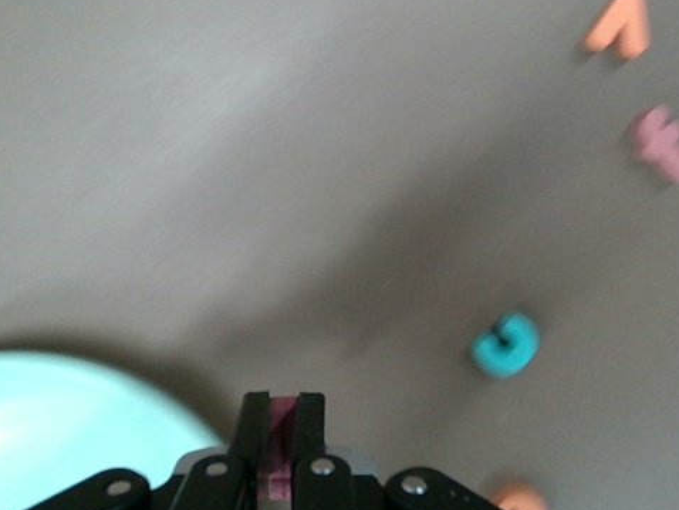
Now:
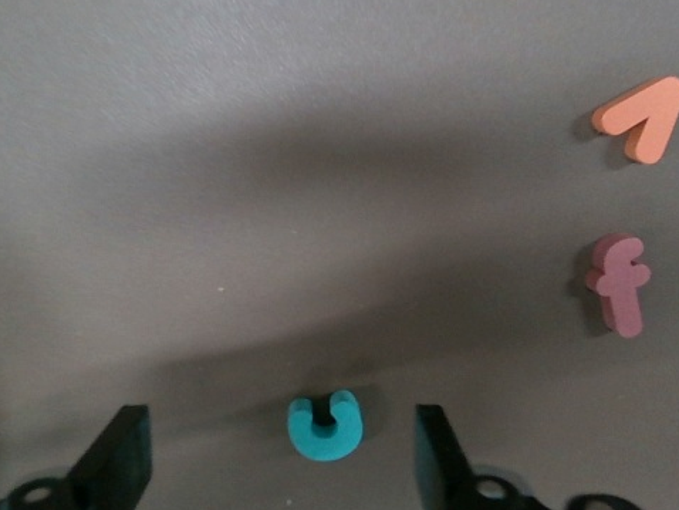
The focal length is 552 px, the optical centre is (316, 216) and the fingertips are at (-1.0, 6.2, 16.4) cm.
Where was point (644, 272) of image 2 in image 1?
[678, 125]
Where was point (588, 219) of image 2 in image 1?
[616, 111]
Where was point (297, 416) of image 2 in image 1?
[481, 348]
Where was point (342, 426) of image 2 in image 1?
[518, 338]
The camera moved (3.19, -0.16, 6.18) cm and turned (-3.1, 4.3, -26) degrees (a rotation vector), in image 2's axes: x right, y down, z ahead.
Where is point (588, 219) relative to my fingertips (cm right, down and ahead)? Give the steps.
In image 1: (616, 111)
Lens distortion: small
Without the rotation = (616, 111) rotated by (3.1, -4.3, 26) degrees = (588, 215)
Parallax in y = 215 − 219 = -4 px, too small to triangulate
Depth by eye ≈ 17.4 cm
Right of the camera = (x − centre x) × depth / focal length = (588 − 316) × 17.4 / 552 = 8.6 cm
Down from the camera = (y − centre y) × depth / focal length = (219 − 216) × 17.4 / 552 = 0.1 cm
Offset = (right, down, depth) − fingertips = (8.6, 0.1, 17.4) − (-1.0, 6.2, 16.4) = (9.6, -6.1, 1.0) cm
Between the fingers? no
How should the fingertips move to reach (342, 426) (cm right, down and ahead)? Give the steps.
In image 1: (518, 338)
Lens distortion: small
Without the rotation = (518, 338) rotated by (3.1, -4.3, 26) degrees = (407, 370)
Parallax in x = 407 − 342 = 65 px
Pixels from centre = 407 − 316 = 91 px
Depth = (focal length × move right − pixels from centre × move ahead) / parallax = (552 × 3.19 − 91 × 6.18) / 65 = (1760.88 − 562.38) / 65 = 1198.5 / 65 = 18.4 cm
Right of the camera = (x − centre x) × depth / focal length = (342 − 316) × 18.4 / 552 = 0.9 cm
Down from the camera = (y − centre y) × depth / focal length = (426 − 216) × 18.4 / 552 = 7.0 cm
Offset = (right, down, depth) − fingertips = (0.9, 7.0, 18.4) − (-1.0, 6.2, 16.4) = (1.9, 0.8, 2.0) cm
Between the fingers? no
